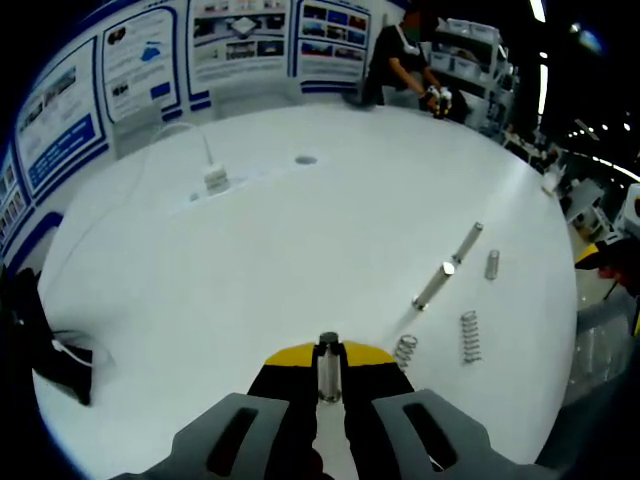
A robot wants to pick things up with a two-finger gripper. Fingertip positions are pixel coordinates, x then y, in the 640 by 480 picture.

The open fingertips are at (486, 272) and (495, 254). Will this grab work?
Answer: No

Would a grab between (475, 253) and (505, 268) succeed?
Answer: Yes

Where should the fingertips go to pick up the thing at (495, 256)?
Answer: [[480, 259], [502, 274]]

